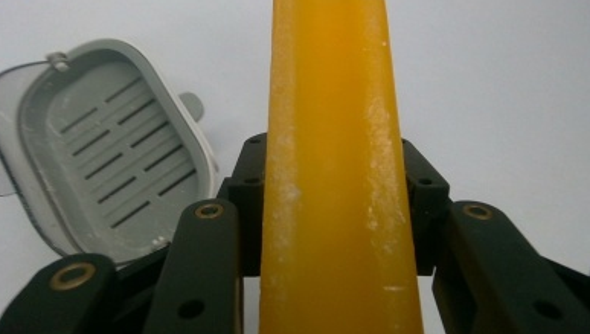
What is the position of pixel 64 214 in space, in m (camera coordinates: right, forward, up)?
(-0.122, 0.177, -0.025)

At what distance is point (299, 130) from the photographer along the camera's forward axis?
0.259ft

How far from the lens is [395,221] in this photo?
0.071 meters

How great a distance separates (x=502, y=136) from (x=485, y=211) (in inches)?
8.72

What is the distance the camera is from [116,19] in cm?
25.1

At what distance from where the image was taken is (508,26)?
284 millimetres

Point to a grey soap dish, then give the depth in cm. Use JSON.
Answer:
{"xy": [105, 141], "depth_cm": 19.1}

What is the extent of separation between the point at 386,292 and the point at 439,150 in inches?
8.20

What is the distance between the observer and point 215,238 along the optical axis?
0.069 meters

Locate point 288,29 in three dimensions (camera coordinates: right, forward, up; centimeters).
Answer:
(-0.2, 8.8, 3.7)

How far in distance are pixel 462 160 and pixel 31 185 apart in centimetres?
27.2

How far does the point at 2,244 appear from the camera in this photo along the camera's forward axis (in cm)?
20.2

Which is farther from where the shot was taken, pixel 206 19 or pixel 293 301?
pixel 206 19

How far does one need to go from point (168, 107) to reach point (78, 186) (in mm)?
69

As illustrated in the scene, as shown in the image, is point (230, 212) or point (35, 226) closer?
point (230, 212)

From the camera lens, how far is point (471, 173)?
0.809 feet

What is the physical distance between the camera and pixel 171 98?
180mm

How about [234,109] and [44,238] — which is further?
[234,109]
